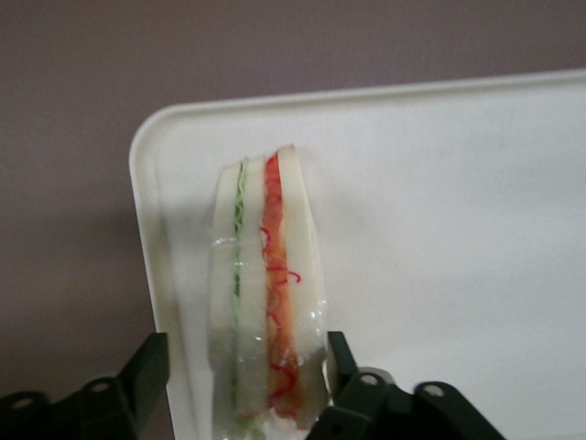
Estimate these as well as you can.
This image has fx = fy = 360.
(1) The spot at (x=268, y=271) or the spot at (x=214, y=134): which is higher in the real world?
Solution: The spot at (x=268, y=271).
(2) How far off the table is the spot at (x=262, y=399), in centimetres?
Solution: Roughly 8.9 cm.
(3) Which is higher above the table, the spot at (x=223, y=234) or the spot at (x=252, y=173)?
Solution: The spot at (x=223, y=234).
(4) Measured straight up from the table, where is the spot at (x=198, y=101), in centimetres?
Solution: Roughly 0.0 cm.
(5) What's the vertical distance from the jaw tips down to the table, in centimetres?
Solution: Roughly 7.0 cm.
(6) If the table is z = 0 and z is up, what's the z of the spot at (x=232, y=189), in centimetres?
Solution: Roughly 3.1 cm.
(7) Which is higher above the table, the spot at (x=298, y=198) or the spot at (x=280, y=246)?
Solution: The spot at (x=280, y=246).
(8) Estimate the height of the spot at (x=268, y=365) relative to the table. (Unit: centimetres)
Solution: Roughly 8.5 cm.
